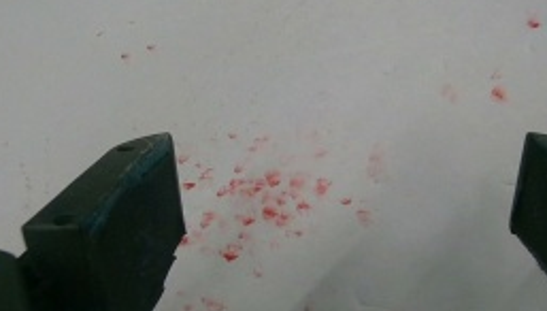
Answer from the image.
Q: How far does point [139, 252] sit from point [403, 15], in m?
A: 0.122 m or so.
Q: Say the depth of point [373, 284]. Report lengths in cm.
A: The camera is 11.7 cm from point [373, 284].
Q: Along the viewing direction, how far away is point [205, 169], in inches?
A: Point [205, 169] sits about 6.2 in away.
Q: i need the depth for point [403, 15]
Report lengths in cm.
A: About 16.2 cm.
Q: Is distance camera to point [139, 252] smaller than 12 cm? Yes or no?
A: Yes
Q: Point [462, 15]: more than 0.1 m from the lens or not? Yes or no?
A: Yes
